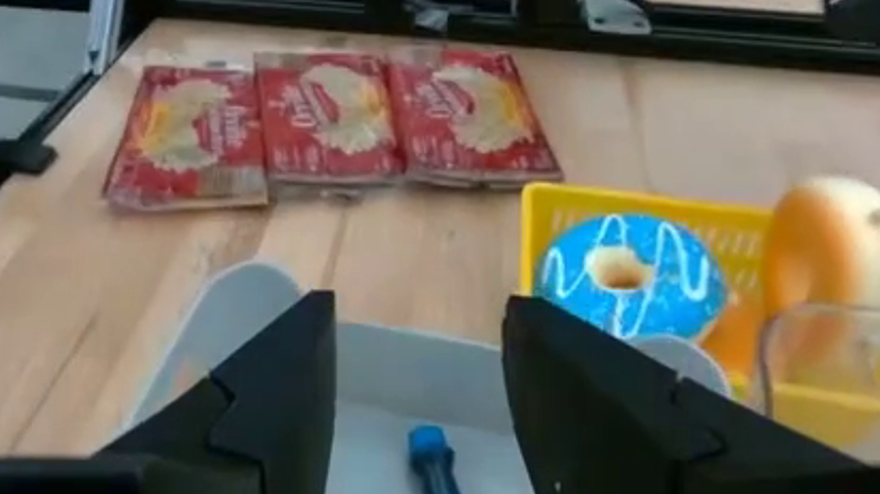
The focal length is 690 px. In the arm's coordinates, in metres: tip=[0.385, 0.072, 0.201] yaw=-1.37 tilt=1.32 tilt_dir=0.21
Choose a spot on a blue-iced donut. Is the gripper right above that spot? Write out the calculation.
Blue-iced donut: at (629, 269)
Spot straight below the gripper: below the image
Gap right in the image: about 0.114 m
Gap up in the image: about 0.161 m
Image right, in the arm's axes = (cos(yaw), sin(yaw)) = (cos(-1.37), sin(-1.37)) = (0.199, -0.980)
Image up, in the arm's axes = (-sin(yaw), cos(yaw)) = (0.980, 0.199)
Move = gap right * image right + gap up * image up = 0.114 * (0.199, -0.980) + 0.161 * (0.980, 0.199) = (0.180, -0.080) m
Goal = tip + move = (0.385, 0.072) + (0.180, -0.080) = (0.565, -0.008) m
Distance to move = sqrt(0.180^2 + (-0.080)^2) = 0.197 m
Lined up (within 0.02 m)? 0.197 >= 0.02, so no
